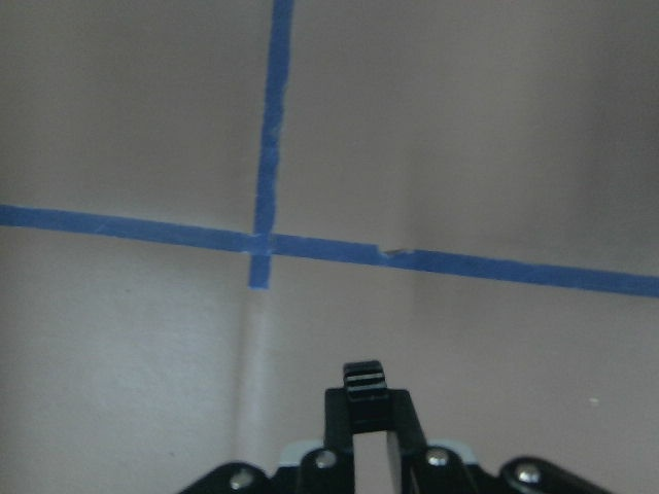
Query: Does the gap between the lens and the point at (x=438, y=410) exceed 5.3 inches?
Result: Yes
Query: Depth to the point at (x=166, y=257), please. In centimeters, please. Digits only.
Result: 23.1
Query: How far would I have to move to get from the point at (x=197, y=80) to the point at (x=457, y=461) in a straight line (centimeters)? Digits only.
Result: 19.1
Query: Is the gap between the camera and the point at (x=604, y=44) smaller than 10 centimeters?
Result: No
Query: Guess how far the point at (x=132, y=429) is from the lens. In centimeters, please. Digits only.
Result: 24.1
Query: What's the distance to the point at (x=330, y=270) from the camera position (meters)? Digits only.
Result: 0.229
